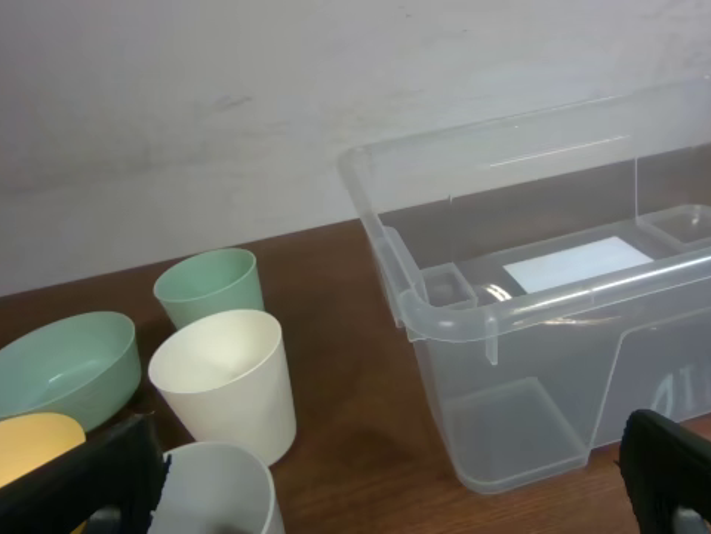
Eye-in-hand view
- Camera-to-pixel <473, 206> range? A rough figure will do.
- 18 inches
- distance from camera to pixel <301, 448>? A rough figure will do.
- 13 inches
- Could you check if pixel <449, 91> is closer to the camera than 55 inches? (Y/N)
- Y
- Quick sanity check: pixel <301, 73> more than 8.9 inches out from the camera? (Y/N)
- Y
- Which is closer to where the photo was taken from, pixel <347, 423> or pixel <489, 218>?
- pixel <347, 423>
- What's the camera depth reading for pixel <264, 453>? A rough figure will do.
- 12 inches
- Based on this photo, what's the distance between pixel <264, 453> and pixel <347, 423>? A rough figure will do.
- 2 inches
